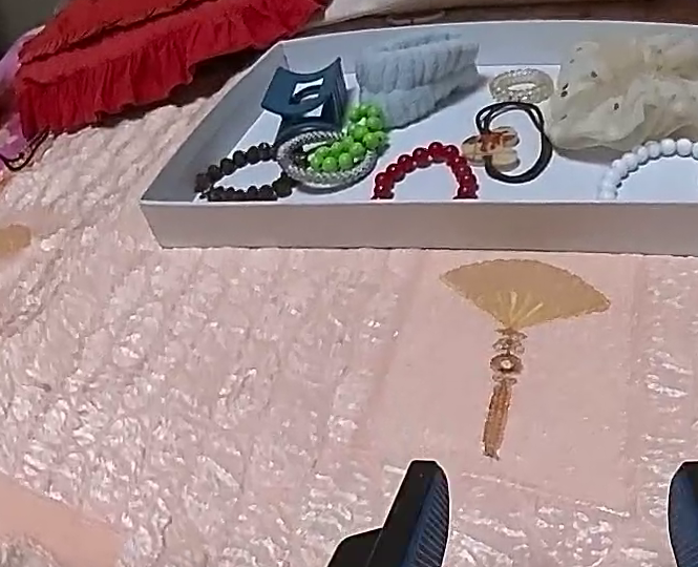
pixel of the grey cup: Not in the image.
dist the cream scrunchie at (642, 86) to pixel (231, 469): 10.8 inches.
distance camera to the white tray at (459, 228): 11.7 inches.
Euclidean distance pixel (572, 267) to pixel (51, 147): 19.2 inches.
